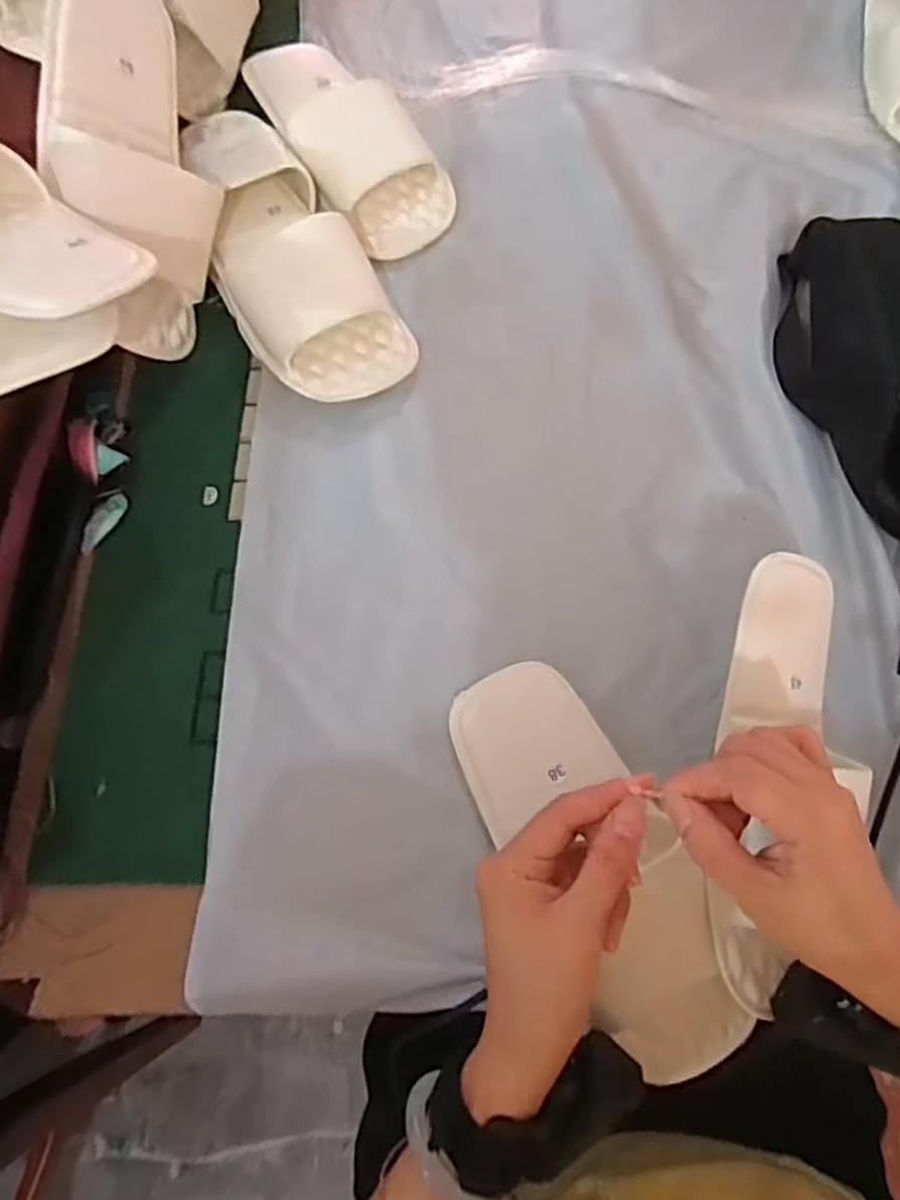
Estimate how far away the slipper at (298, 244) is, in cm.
50.5
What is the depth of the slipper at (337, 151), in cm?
55.4
